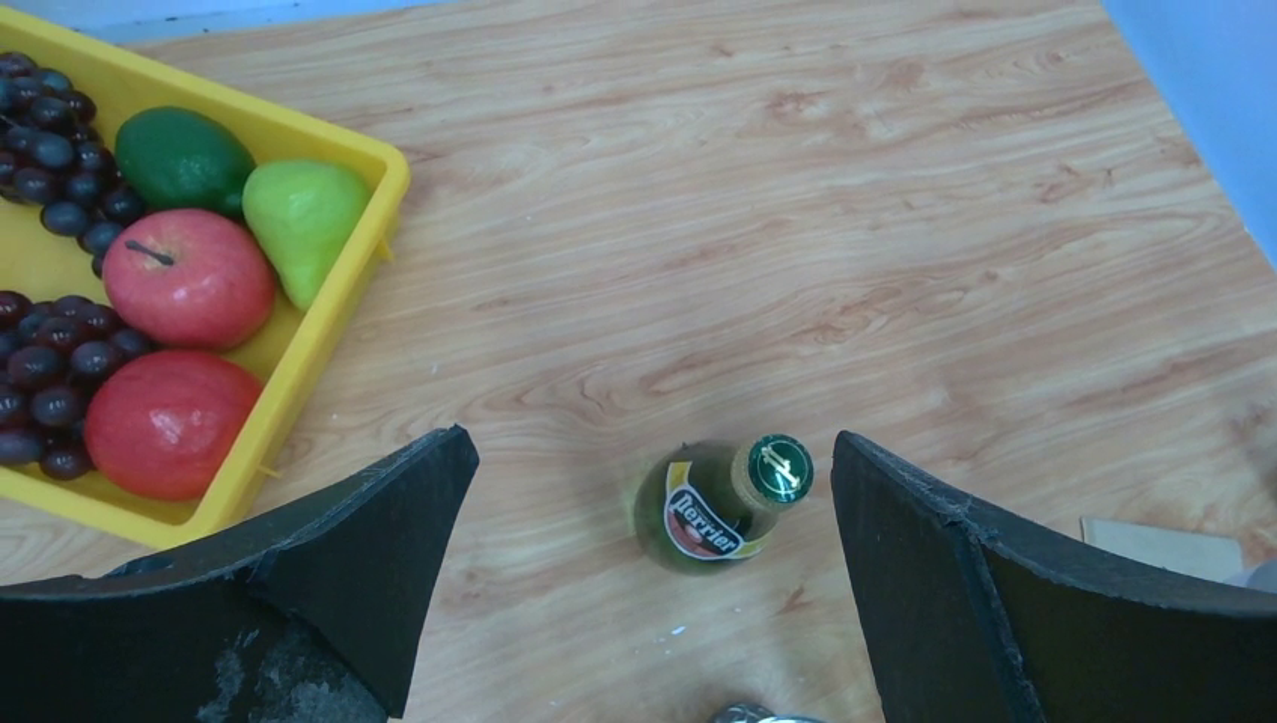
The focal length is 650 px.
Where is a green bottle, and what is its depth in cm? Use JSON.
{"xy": [679, 523], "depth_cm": 29.1}
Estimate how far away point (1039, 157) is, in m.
0.548
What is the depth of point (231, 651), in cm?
6.7
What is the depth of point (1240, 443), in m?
0.486
